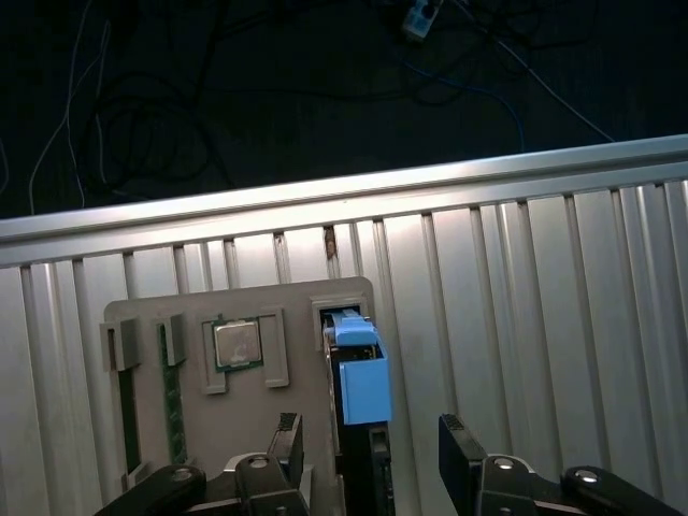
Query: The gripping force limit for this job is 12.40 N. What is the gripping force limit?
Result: 12.40 N
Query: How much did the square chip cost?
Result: The photo can't tell me that.
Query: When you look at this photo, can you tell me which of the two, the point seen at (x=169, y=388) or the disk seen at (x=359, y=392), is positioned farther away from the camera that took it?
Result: The point seen at (x=169, y=388).
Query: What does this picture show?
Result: It shows a gripper above a grey holder with electronic parts in it, on a ribbed metal surface.
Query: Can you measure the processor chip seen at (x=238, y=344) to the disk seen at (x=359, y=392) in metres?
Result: 0.165 metres.
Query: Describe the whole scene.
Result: A grey plate holding a square chip, narrow green boards and a part with a blue piece rests on a ribbed metal surface. Two dark gripper fingers reach in from the bottom edge. Beyond the metal edge, the background is dark with loose cables.
